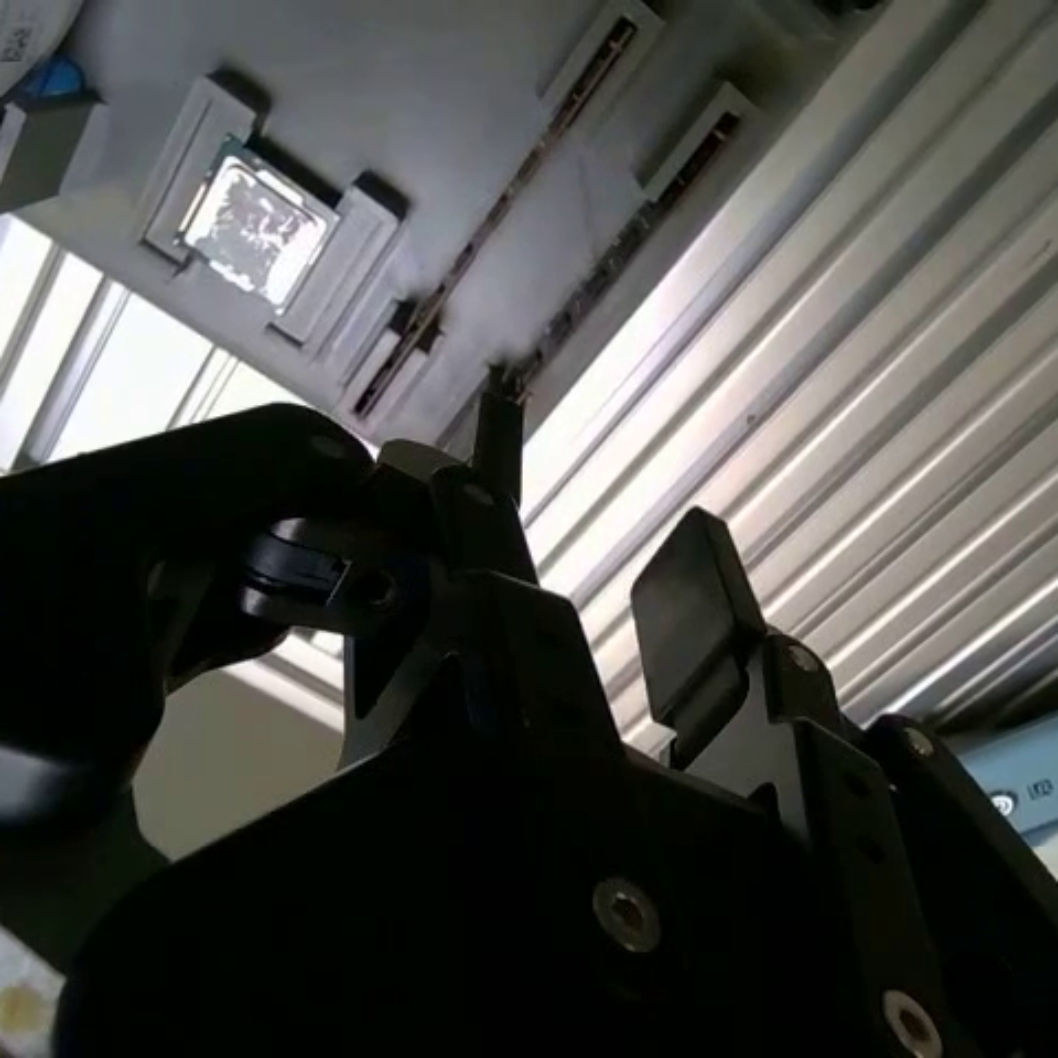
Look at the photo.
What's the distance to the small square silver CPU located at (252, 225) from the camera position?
Looks like 0.255 m.
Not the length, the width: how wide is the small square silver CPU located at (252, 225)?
About 0.036 m, judging by the image.
